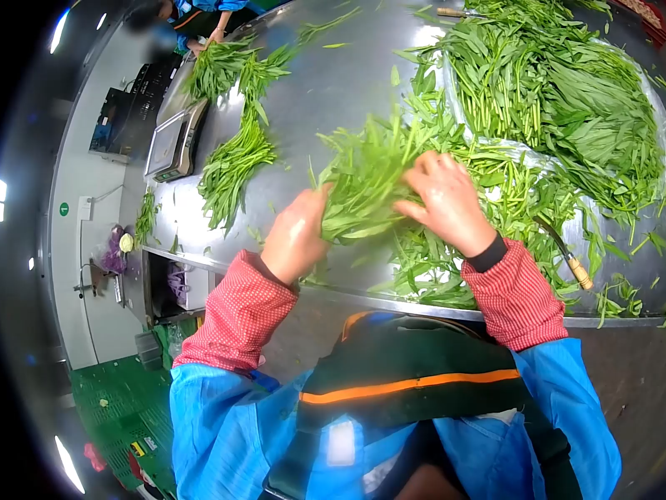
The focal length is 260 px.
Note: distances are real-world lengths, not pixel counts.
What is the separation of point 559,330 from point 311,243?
0.353 meters

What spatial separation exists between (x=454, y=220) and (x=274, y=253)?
0.228 metres

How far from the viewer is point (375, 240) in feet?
1.801

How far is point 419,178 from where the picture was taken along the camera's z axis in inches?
11.95

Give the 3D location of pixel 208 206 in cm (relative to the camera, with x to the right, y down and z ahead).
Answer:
(-43.8, -14.5, 80.7)

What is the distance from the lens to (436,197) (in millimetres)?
288

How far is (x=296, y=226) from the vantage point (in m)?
0.316

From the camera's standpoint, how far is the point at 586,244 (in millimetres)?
322

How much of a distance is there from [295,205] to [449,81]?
0.430 m

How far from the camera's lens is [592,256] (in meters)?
0.312

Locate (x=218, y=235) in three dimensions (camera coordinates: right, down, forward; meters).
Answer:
(-0.399, -0.048, 0.824)

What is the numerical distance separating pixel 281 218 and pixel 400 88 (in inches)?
17.86

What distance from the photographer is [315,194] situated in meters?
0.328

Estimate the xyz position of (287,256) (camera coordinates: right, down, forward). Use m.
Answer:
(-0.056, 0.008, 0.315)

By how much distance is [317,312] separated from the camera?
1606mm

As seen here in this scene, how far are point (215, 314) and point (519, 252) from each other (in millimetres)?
394

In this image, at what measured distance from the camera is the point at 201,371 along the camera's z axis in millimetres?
281
